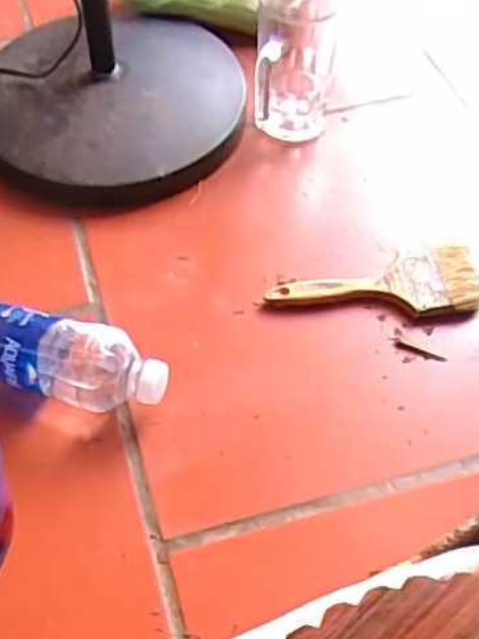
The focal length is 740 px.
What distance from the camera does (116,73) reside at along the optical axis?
0.737 meters

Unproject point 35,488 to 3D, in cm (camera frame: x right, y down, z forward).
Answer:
(-14.7, 12.2, 52.3)

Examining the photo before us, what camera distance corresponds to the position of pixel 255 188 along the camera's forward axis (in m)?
0.731

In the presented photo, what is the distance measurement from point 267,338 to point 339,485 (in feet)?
0.470

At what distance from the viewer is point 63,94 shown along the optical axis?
0.723 m

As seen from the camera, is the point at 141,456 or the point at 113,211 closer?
the point at 141,456

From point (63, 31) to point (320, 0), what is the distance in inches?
11.22

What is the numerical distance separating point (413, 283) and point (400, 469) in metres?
0.168

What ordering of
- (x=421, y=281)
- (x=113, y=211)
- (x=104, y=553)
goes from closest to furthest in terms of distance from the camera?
1. (x=104, y=553)
2. (x=421, y=281)
3. (x=113, y=211)

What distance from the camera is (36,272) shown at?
26.21 inches

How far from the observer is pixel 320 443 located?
1.804ft

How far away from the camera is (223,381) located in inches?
22.88

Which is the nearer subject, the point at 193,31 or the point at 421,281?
the point at 421,281

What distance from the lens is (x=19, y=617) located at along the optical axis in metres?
0.461

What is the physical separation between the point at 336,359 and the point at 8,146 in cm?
37.2

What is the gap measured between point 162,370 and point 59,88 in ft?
1.132

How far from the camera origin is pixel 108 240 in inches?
26.39

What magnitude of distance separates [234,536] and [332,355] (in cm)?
17.3

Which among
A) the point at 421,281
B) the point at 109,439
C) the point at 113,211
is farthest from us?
the point at 113,211

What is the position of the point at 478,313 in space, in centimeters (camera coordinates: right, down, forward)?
(19.6, -0.4, 62.0)

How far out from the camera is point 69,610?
0.468 meters

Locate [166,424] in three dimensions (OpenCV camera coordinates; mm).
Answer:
(-55, 80, 552)

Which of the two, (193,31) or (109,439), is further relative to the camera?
(193,31)
